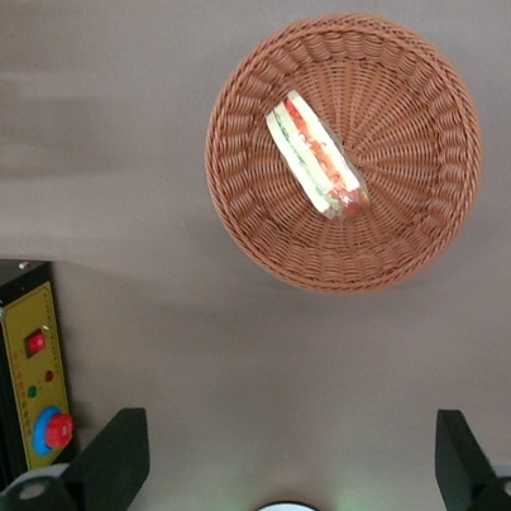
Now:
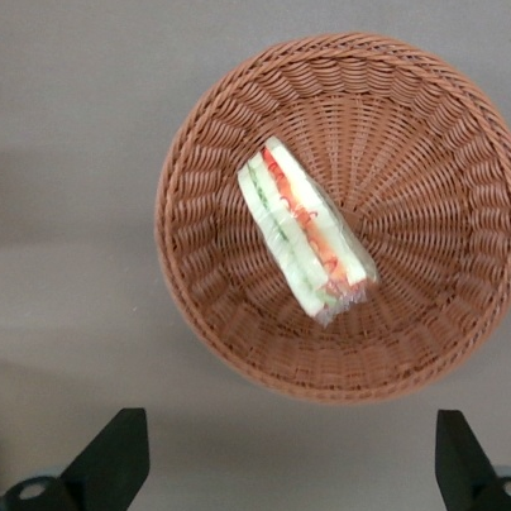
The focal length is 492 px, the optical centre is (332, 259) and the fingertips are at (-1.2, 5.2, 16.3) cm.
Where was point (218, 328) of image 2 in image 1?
[249, 234]
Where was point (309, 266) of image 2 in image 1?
[319, 178]
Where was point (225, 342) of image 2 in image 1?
[254, 245]
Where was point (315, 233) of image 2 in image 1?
[324, 157]
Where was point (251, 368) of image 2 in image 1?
[273, 265]
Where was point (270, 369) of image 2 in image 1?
[287, 267]
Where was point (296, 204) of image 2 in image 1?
[310, 137]
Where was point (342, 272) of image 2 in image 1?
[343, 183]
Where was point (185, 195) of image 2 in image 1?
[227, 133]
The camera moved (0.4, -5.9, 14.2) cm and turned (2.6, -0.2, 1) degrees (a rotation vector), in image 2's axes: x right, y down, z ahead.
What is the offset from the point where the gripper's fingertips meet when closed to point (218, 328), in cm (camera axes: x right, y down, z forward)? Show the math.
In image 1: (249, 234)
Lens distortion: small
With the camera's turn undone = (249, 234) rotated by (-2.6, 0.2, -1) degrees = (251, 258)
Shift in y = 258 - 328 = -70 px
Pixels from centre = 258 - 259 = -1 px
Depth = (focal length * move down - pixels from centre * move ahead) / shift = (492 * (-5.9) - (-1) * 14.2) / (-70) = (-2902.8 - (-14.2)) / (-70) = -2888.6 / (-70) = 41.3 cm
Right of the camera = (x - centre x) * depth / focal length = (218 - 332) * 41.3 / 492 = -9.6 cm
Down from the camera = (y - centre y) * depth / focal length = (328 - 259) * 41.3 / 492 = 5.8 cm
Offset = (right, down, depth) - fingertips = (-9.6, 5.8, 41.3) - (-1.2, 5.2, 16.3) = (-8.4, 0.6, 25.0) cm
Would closing now pinch that exact spot? no
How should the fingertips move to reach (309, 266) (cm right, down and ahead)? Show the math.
In image 1: (319, 178)
Lens distortion: small
With the camera's turn undone = (319, 178) rotated by (-2.6, 0.2, -1) degrees = (320, 201)
Shift in y = 201 - 266 = -65 px
Pixels from centre = 201 - 259 = -58 px
Depth = (focal length * move down - pixels from centre * move ahead) / shift = (492 * (-5.9) - (-58) * 14.2) / (-65) = (-2902.8 - (-823.6)) / (-65) = -2079.2 / (-65) = 32.0 cm
Right of the camera = (x - centre x) * depth / focal length = (309 - 332) * 32.0 / 492 = -1.5 cm
Down from the camera = (y - centre y) * depth / focal length = (266 - 259) * 32.0 / 492 = 0.5 cm
Offset = (right, down, depth) - fingertips = (-1.5, 0.5, 32.0) - (-1.2, 5.2, 16.3) = (-0.3, -4.7, 15.7) cm
Would closing now pinch that exact spot? no
